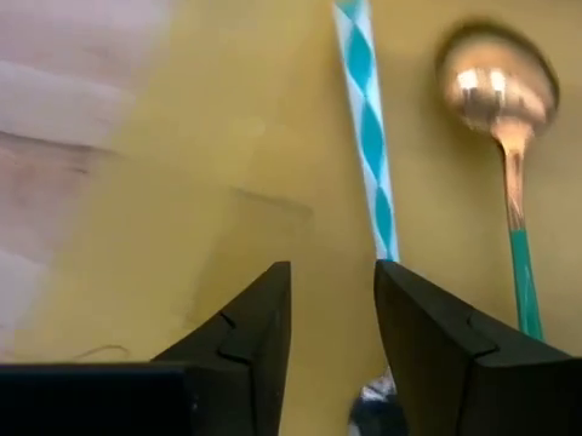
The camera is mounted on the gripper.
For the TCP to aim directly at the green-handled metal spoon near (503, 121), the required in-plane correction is six centimetres to the right and four centimetres up.
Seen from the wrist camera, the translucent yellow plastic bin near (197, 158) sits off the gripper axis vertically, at two centimetres up.
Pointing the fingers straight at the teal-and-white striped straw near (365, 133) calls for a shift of one centimetre to the right and three centimetres up.
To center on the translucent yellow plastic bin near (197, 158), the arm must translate left.
